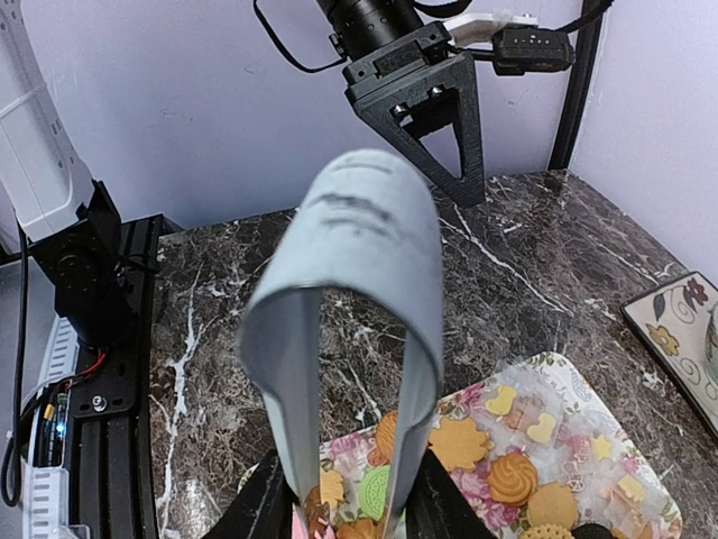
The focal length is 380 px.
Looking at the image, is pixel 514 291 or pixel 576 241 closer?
pixel 514 291

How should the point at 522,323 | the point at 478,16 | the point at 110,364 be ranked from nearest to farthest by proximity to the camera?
the point at 478,16, the point at 110,364, the point at 522,323

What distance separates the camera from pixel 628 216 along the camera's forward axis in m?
0.548

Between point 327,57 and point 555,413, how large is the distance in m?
0.465

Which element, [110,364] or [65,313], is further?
[110,364]

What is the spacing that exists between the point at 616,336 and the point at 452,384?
203 millimetres

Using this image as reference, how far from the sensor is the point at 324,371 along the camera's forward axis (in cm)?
32.2

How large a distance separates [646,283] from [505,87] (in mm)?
374

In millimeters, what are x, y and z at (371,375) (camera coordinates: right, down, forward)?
(20, 89, 319)

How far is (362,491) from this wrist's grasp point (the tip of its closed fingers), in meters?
0.171

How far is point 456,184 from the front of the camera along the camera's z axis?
194 mm

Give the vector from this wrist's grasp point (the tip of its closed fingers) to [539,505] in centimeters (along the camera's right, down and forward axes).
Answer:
(13.0, 10.9, 11.4)

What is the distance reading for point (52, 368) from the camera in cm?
30.1

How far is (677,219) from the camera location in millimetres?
450

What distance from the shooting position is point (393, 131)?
0.187 m

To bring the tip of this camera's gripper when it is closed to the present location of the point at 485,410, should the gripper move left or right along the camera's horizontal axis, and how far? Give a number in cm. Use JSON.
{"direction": "right", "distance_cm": 10.8}

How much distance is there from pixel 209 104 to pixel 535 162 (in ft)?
1.916

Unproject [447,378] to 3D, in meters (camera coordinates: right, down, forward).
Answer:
(0.085, 0.093, 0.315)

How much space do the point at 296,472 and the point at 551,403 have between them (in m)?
0.279

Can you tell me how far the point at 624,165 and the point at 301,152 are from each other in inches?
21.46

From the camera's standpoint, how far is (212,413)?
0.941ft

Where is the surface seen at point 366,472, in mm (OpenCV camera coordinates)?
(12, 142, 246)

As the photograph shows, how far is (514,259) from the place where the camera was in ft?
1.425

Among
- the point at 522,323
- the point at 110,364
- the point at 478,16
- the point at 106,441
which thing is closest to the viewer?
the point at 478,16

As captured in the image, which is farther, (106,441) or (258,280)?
(258,280)

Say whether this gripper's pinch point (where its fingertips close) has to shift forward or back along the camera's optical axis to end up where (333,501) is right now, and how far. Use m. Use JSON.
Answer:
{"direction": "forward", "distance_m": 0.128}

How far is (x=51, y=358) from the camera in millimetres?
310
